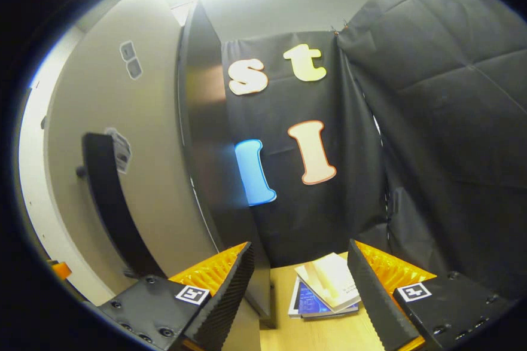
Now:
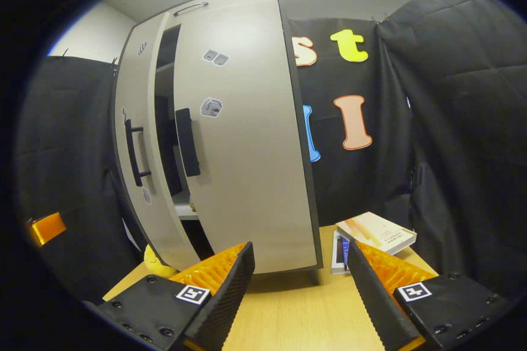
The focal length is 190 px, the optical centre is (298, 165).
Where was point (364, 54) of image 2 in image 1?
[322, 71]
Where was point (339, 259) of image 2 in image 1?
[295, 305]
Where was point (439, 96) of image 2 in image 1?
[409, 109]
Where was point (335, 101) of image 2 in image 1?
[290, 130]
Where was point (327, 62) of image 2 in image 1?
[279, 85]
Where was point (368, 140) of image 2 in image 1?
[331, 171]
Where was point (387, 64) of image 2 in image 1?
[349, 79]
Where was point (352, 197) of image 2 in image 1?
[318, 234]
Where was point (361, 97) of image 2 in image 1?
[319, 122]
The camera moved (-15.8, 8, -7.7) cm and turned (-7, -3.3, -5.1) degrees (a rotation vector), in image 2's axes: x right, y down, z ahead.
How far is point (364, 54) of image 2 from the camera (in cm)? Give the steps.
In image 1: (322, 71)
Lens distortion: too large to triangulate
Depth by eye ≈ 89.7 cm
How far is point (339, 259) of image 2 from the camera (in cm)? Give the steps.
In image 1: (295, 305)
Lens distortion: too large to triangulate
Depth by eye ≈ 55.2 cm
